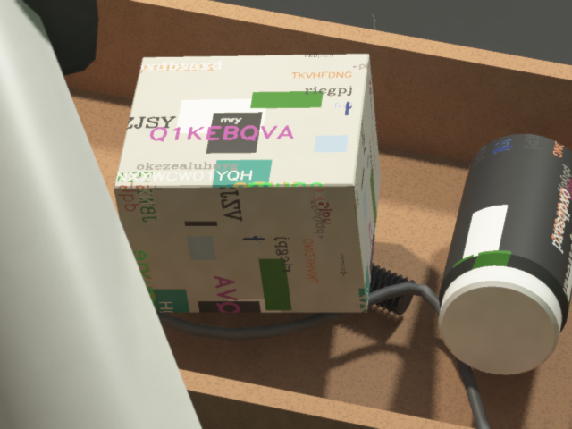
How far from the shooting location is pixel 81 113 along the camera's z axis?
1337 millimetres

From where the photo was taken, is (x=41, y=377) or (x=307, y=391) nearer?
(x=41, y=377)

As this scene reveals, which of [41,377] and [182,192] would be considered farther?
[182,192]

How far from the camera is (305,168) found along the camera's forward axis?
114.3cm

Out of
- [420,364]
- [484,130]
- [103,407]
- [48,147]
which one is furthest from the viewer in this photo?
[484,130]

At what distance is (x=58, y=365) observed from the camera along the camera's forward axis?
591mm

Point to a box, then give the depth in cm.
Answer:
(252, 182), 113.9 cm

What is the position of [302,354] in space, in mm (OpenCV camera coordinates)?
(8, 70, 1223)

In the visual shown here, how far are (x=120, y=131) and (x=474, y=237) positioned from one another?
240 millimetres

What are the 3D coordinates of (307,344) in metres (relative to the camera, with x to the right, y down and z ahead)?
(0.011, 0.065, 1.228)

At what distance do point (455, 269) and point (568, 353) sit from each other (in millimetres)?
95

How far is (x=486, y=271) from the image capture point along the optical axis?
115.6 cm

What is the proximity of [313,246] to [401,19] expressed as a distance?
11.01 inches

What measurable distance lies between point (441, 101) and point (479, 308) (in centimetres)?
17.2

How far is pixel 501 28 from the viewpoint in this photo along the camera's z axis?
4.594 feet

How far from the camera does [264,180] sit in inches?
44.83

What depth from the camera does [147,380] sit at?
59.8cm

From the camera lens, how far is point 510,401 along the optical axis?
1.207 meters
